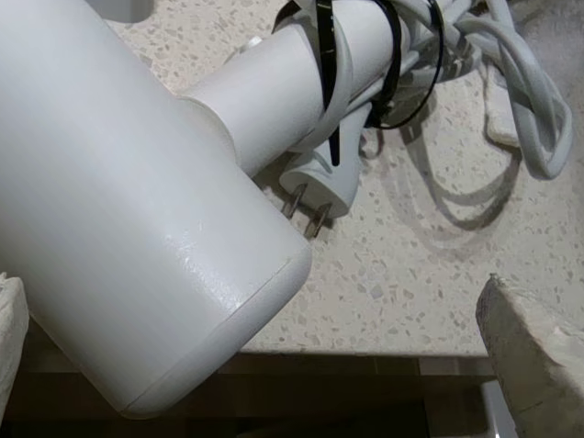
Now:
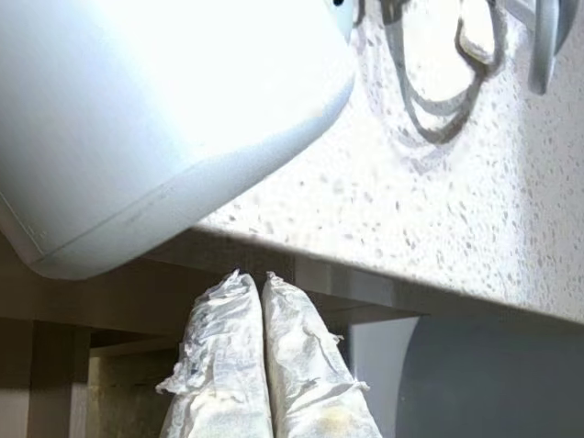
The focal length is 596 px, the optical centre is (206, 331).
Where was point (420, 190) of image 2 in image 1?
[463, 275]
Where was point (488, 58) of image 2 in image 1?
[516, 142]
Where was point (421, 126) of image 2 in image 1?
[457, 218]
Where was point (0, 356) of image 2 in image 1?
out of view
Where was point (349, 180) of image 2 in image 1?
[387, 284]
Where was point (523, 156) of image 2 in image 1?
out of view
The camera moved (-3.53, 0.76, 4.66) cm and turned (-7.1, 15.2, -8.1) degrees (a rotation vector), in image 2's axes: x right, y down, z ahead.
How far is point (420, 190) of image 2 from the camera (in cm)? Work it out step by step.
Same point in image 1: (463, 275)
Lens distortion: small
Without the rotation = (463, 275) rotated by (7.1, -15.2, 8.1) degrees = (304, 230)
Parallax in x = 304 - 420 = -116 px
Pixels from centre = 304 - 206 = 98 px
Depth = (focal length * move right - pixels from centre * move ahead) / parallax = (596 * (-3.53) - 98 * 4.66) / (-116) = (-2103.88 - 456.68) / (-116) = -2560.56 / (-116) = 22.1 cm
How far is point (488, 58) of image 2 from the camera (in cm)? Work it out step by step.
Same point in image 1: (516, 142)
Lens distortion: small
Without the rotation = (516, 142) rotated by (7.1, -15.2, 8.1) degrees = (371, 114)
Parallax in x = 371 - 488 = -117 px
Pixels from centre = 371 - 206 = 165 px
Depth = (focal length * move right - pixels from centre * move ahead) / parallax = (596 * (-3.53) - 165 * 4.66) / (-117) = (-2103.88 - 768.9) / (-117) = -2872.78 / (-117) = 24.6 cm
